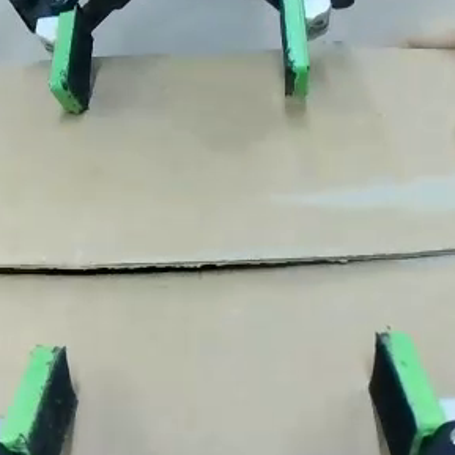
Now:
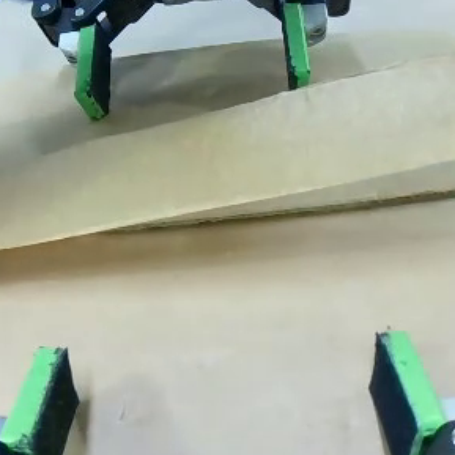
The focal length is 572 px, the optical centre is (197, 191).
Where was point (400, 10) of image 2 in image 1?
[391, 9]
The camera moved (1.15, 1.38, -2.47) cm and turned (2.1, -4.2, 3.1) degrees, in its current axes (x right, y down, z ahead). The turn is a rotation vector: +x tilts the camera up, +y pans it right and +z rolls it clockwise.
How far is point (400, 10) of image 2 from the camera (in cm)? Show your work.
Match in image 1: (391, 9)
Lens distortion: too large to triangulate
Estimated depth ≈ 49.6 cm
